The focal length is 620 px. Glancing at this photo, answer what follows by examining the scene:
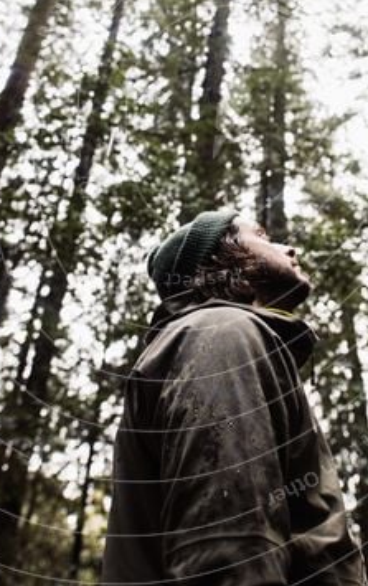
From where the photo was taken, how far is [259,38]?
6.48 m

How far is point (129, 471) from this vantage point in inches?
66.3

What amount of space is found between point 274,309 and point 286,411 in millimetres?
456

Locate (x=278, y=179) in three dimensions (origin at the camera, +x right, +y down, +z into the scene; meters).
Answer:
(0.90, -1.10, 5.78)

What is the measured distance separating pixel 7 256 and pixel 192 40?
2.97 metres

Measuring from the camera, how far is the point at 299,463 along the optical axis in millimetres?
1564

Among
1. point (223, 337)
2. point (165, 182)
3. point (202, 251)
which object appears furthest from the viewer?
point (165, 182)

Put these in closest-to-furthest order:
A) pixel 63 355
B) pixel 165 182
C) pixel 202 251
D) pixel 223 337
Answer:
pixel 223 337, pixel 202 251, pixel 165 182, pixel 63 355

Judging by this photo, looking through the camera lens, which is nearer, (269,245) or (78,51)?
(269,245)

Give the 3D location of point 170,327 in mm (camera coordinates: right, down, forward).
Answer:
(-30, 74, 1651)

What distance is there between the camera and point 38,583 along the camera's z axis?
24.5 ft

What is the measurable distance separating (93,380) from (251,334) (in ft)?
14.8

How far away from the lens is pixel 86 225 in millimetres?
5237

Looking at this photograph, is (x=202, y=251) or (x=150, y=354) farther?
(x=202, y=251)

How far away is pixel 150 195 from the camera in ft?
16.8

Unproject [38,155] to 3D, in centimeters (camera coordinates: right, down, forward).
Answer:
(-123, -118, 525)

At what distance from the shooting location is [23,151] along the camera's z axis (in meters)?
5.29

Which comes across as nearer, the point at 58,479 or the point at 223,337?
the point at 223,337

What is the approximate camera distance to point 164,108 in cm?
557

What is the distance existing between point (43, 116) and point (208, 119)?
1461 millimetres

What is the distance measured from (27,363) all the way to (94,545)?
8.57 feet

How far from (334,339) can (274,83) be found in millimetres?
2408

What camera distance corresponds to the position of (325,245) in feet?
16.6
